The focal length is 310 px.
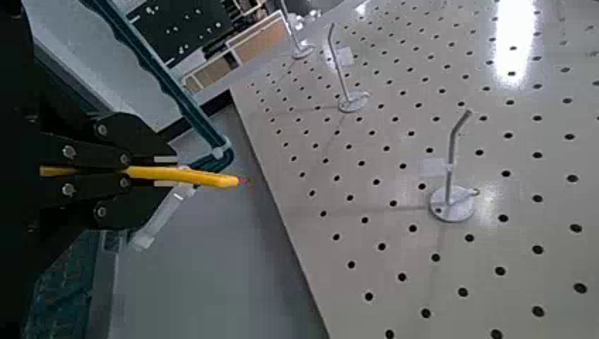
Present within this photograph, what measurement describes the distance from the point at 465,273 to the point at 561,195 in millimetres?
91

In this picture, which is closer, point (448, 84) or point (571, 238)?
point (571, 238)

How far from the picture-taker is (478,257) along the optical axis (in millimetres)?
215

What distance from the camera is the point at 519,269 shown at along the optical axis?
0.660 ft

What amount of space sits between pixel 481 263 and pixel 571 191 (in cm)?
8.5

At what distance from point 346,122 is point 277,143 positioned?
0.088 metres

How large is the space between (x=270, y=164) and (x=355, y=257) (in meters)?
0.157

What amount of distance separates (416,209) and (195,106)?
0.191 m

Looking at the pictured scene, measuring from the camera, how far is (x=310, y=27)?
1.966ft

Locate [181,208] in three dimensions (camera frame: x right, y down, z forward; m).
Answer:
(-0.164, 0.051, 0.420)

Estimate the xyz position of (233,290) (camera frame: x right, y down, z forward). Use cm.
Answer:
(-6.8, 12.1, 31.0)

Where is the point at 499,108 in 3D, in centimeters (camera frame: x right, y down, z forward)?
(18.4, -5.9, 28.2)

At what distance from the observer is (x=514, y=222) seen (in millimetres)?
219

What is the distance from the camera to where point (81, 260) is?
24.0 centimetres

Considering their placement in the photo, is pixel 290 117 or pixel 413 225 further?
pixel 290 117

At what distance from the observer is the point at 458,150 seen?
27.2 centimetres

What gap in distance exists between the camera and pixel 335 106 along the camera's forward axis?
14.74 inches

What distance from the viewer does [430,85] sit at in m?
0.333

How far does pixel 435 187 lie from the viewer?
0.260 m

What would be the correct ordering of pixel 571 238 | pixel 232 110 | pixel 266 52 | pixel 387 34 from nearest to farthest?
pixel 571 238, pixel 387 34, pixel 232 110, pixel 266 52

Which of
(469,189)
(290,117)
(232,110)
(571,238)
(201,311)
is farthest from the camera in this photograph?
(232,110)

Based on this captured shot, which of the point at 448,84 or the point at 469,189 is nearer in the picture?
the point at 469,189

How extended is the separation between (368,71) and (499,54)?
14.3 centimetres
